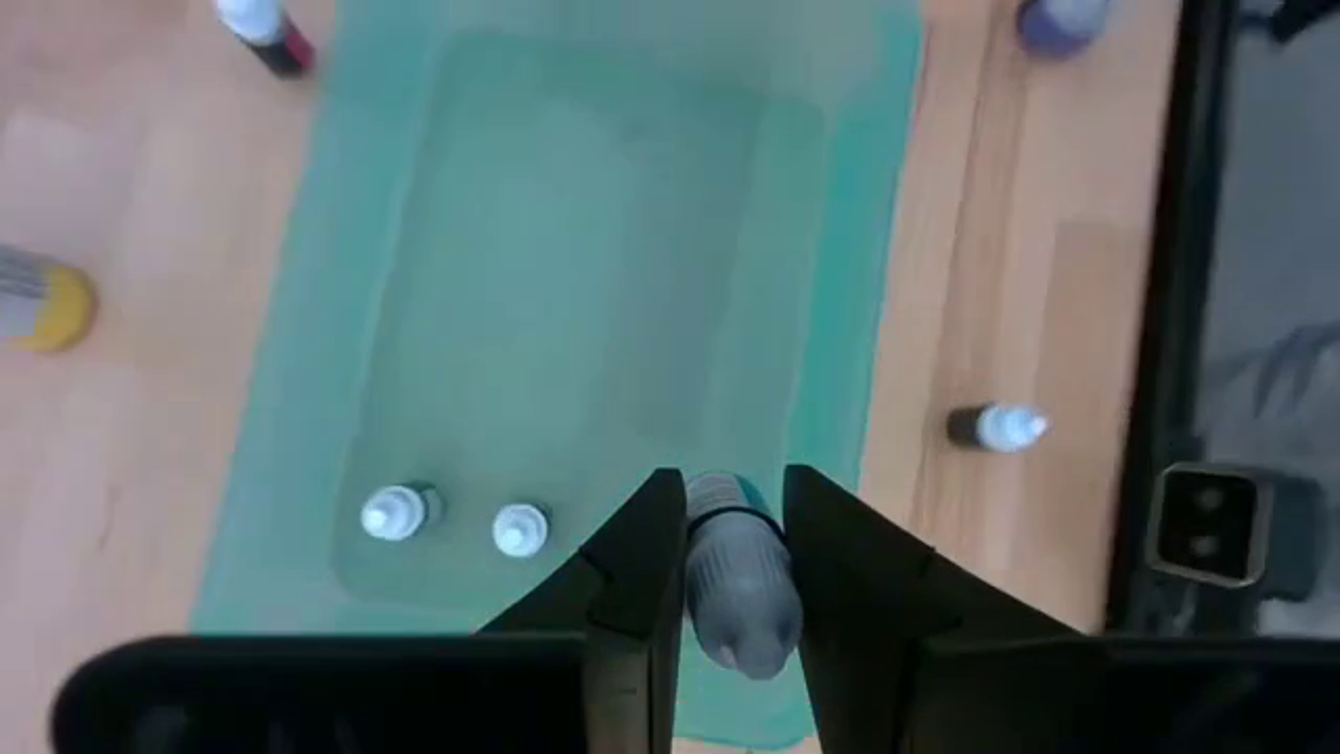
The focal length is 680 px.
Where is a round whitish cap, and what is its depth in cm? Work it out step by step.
Position in the image: (518, 522)
Edge pixels: (520, 503), (520, 558)
Span in pixels = 558 - 503 = 55 px
Real span ~ 1.8 cm
Distance = focal length * real span / span in pixels = 680 * 1.8 / 55 = 22.3 cm
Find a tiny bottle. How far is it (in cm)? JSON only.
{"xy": [49, 302], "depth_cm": 22.5}
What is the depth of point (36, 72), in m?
0.256
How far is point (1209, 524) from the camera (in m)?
0.260
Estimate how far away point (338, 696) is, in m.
0.035
